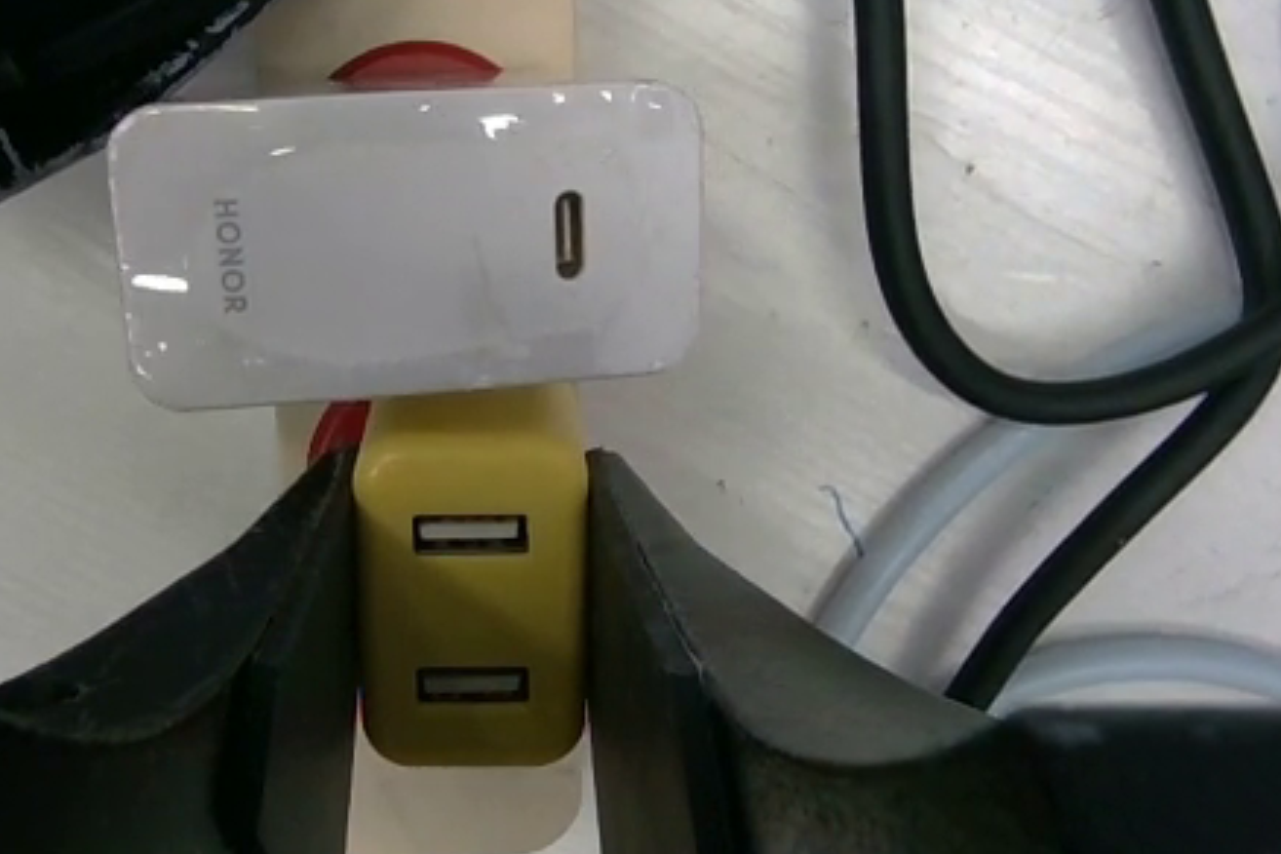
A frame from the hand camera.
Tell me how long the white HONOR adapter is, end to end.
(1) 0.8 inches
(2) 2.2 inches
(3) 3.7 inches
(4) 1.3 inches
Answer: 2
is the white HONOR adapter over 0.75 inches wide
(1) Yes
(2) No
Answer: 1
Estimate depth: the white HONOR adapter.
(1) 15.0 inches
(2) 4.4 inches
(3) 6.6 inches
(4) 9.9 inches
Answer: 2
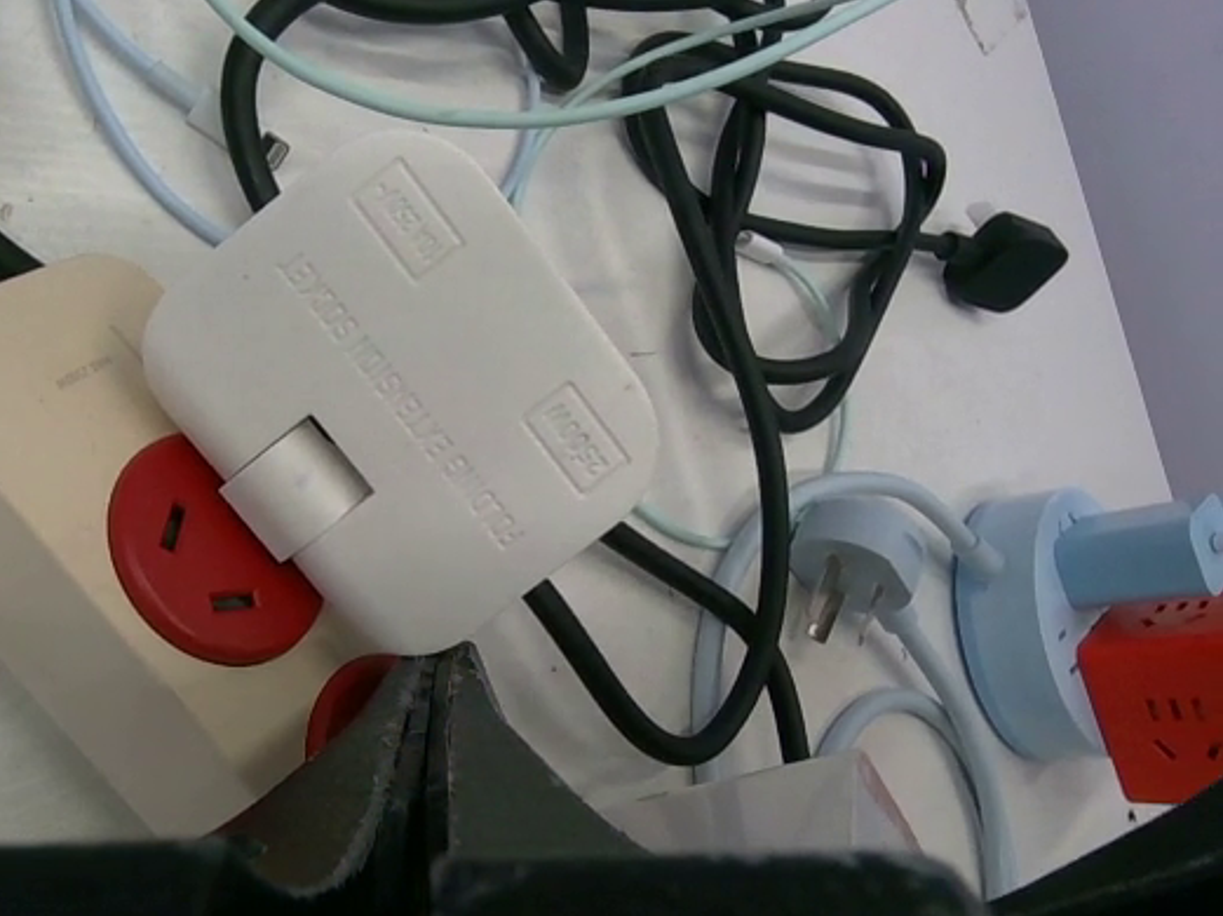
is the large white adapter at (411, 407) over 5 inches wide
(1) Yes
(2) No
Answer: 2
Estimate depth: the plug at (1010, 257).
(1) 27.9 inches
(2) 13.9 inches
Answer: 2
